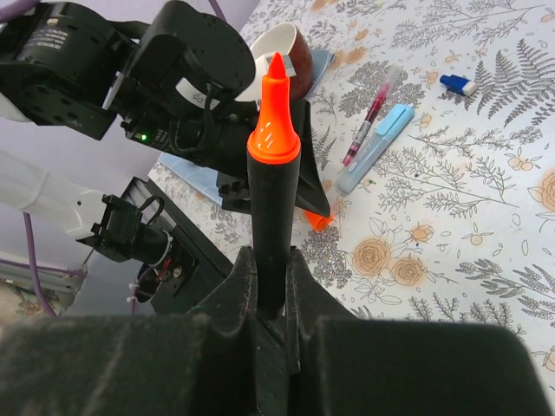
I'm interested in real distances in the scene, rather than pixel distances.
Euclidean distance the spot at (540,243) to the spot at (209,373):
11.9 inches
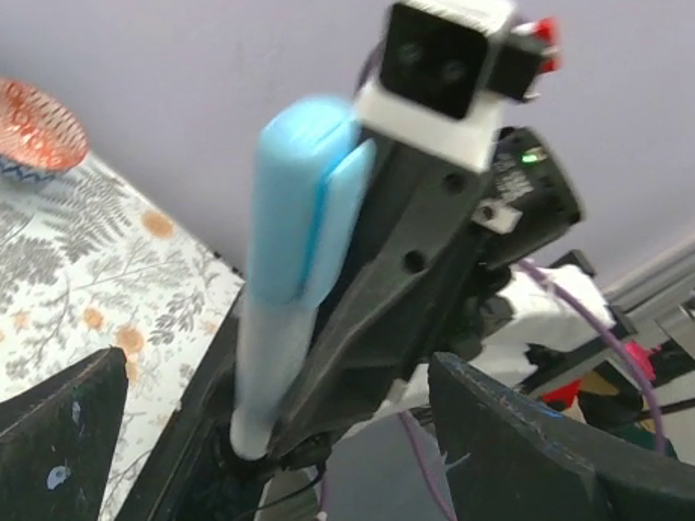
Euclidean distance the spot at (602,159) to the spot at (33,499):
25.7 inches
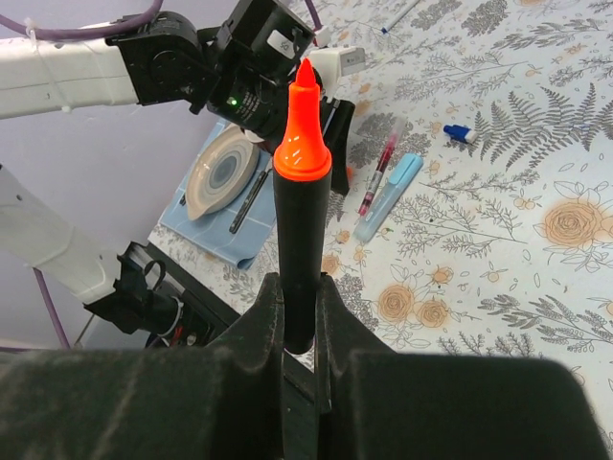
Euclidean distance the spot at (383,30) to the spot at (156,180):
22.0 inches
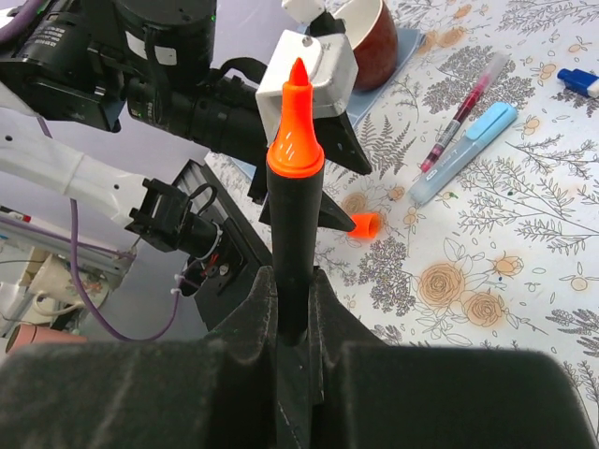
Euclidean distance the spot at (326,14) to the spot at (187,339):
18.9 inches
